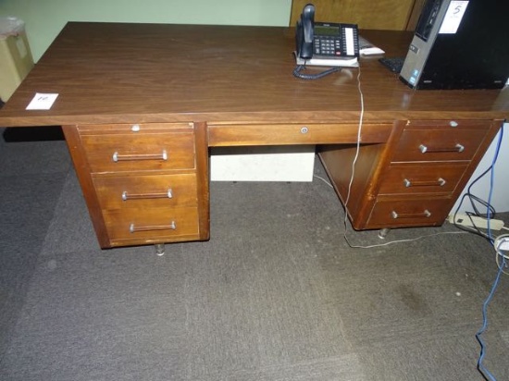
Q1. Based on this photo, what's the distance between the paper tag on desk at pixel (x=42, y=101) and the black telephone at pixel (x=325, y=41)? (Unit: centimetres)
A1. 90

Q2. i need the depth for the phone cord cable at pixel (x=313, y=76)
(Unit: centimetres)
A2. 138

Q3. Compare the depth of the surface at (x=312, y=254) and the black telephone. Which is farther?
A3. surface at (x=312, y=254)

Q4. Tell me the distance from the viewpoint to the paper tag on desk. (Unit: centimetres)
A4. 118

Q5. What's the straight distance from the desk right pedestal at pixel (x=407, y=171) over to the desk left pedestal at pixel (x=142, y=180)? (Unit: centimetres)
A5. 88

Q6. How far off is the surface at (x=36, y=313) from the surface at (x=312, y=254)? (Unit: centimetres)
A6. 99

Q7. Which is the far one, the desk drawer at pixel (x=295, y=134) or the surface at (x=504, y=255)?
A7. surface at (x=504, y=255)

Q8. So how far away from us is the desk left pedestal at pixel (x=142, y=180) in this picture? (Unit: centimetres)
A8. 132

